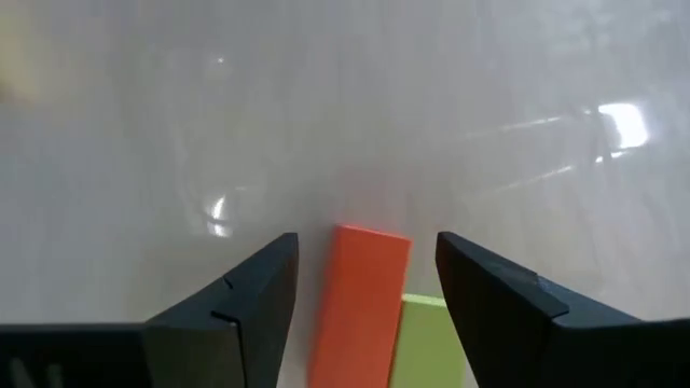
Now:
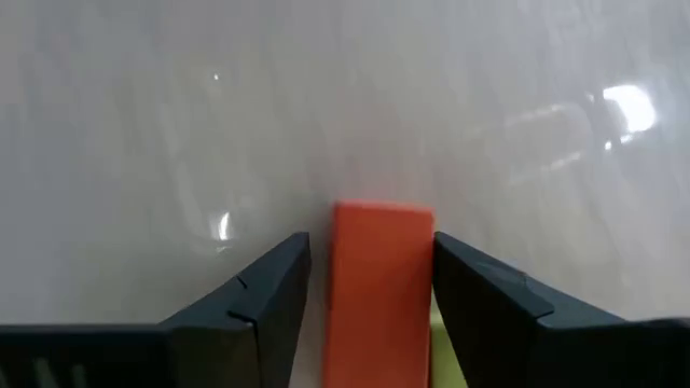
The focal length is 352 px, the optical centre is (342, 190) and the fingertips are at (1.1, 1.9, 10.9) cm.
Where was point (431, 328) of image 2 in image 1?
[400, 331]
